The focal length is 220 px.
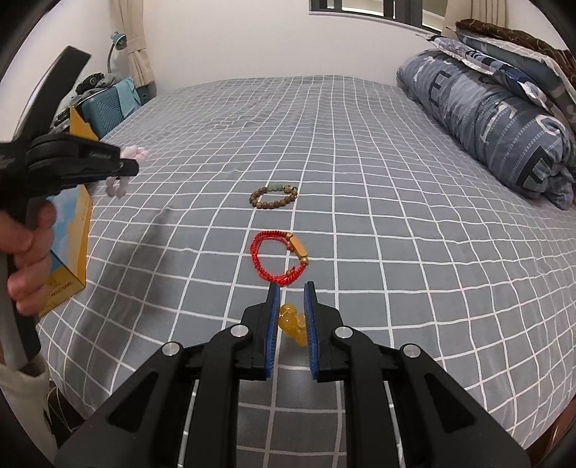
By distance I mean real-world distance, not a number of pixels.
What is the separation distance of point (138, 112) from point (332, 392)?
4.369 feet

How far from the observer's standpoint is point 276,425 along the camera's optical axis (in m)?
0.115

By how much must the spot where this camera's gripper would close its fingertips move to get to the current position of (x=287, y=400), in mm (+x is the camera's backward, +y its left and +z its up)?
(-1, 6, -86)

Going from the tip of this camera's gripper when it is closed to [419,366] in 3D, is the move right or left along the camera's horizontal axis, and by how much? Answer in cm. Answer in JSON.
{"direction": "right", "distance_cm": 3.7}

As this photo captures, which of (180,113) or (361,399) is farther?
(180,113)

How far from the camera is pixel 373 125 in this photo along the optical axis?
22.37 inches

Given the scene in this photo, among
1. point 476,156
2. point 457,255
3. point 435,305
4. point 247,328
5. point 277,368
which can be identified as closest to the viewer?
point 247,328

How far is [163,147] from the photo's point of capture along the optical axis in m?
0.492

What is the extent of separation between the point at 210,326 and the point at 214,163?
32.0 cm

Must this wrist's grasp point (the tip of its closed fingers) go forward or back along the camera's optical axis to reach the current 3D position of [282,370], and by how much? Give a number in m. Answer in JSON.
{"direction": "forward", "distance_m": 0.020}

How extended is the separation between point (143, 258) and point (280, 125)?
0.487 meters

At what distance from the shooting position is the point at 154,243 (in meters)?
0.242

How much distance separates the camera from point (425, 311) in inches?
7.03

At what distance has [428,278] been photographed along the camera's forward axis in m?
0.203

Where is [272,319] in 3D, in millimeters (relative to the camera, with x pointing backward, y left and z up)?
(-81, 8, -33)

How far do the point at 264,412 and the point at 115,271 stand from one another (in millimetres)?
239

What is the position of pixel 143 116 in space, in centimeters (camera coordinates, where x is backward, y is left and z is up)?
(-77.8, 72.7, 57.1)

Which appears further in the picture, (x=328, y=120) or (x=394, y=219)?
(x=328, y=120)

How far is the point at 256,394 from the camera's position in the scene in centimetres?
13.4

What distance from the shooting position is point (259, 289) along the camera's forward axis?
202 millimetres

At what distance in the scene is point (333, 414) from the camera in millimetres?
121

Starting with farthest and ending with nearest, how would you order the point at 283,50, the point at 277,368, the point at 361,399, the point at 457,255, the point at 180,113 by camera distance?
the point at 283,50 → the point at 180,113 → the point at 457,255 → the point at 277,368 → the point at 361,399

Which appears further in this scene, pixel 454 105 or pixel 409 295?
pixel 454 105

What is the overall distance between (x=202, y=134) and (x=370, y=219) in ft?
1.684

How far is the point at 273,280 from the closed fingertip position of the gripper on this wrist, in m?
0.076

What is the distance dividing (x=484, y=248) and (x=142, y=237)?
18.52 inches

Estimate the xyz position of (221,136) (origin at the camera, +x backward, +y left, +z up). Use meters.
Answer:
(-0.510, 0.184, 0.252)
